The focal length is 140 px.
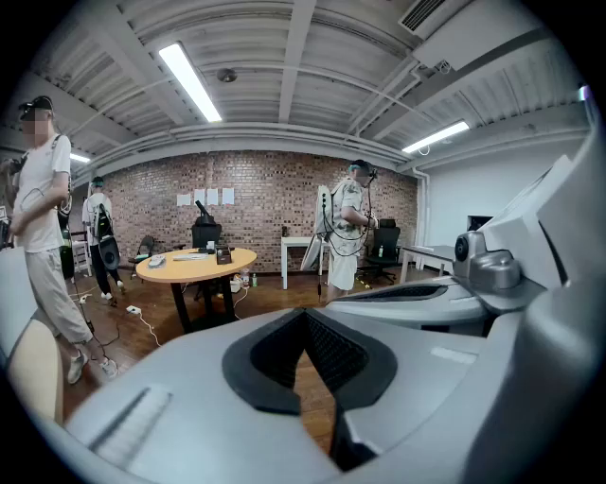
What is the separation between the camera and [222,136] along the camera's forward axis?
1.97 m

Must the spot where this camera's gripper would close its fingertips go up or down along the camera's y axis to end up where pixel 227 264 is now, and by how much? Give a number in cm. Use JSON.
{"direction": "down", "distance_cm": 11.9}

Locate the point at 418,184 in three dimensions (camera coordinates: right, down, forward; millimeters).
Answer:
(3289, -1585, 3289)

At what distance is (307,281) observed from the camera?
2.54 meters

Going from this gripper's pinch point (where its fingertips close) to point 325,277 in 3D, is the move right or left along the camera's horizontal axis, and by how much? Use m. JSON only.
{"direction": "right", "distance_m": 0.423}

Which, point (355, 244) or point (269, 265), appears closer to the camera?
point (355, 244)

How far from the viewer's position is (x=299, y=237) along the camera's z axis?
2648 millimetres

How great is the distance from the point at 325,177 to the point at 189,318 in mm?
3132

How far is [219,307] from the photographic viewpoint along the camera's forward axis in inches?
61.46

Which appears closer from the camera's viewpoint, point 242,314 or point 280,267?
point 242,314

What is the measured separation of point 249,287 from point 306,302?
98.2 centimetres

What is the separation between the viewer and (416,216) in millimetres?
3387

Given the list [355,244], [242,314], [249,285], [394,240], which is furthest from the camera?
[394,240]

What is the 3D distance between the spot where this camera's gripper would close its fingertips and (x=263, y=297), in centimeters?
206.3

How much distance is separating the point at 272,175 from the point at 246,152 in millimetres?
674

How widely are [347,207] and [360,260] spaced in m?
2.45

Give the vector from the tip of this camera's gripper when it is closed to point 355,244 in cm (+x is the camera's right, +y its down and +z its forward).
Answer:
(39.6, -1.9, 95.3)

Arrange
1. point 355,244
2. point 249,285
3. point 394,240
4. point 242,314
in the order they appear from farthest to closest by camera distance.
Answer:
point 394,240
point 249,285
point 242,314
point 355,244

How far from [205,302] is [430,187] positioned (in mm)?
4923

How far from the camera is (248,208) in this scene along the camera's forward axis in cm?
247.7

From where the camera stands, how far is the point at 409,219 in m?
3.33

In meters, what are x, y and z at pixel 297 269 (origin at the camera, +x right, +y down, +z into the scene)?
(-0.106, 0.597, 2.786)

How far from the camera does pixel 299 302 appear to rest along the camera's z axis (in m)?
1.85

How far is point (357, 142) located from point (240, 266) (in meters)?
2.95

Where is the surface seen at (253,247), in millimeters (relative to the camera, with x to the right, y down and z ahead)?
(-931, 137, 2579)

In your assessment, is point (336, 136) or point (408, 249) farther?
point (336, 136)

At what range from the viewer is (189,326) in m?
0.96
